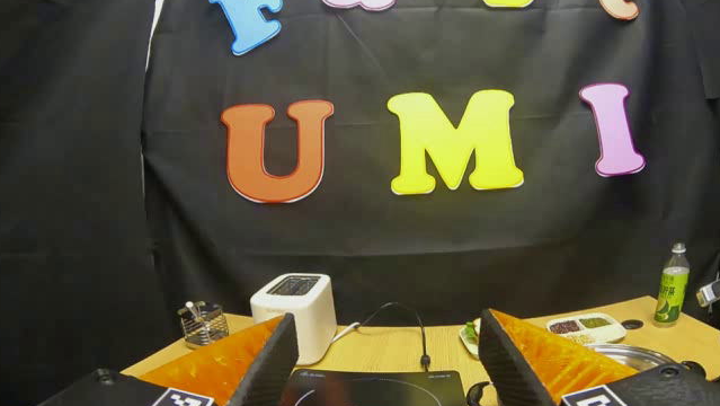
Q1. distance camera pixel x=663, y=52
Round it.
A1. 29in or so.

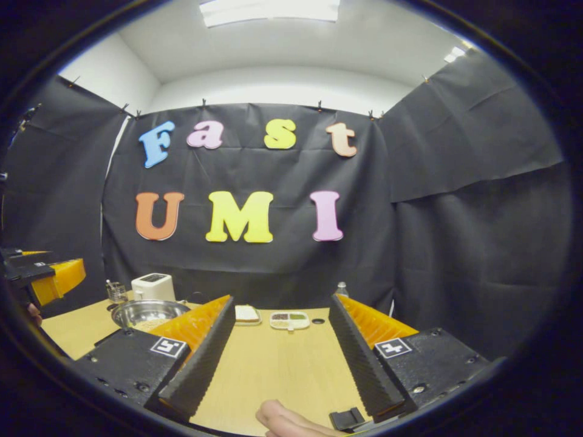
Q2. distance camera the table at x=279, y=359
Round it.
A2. 17in or so.

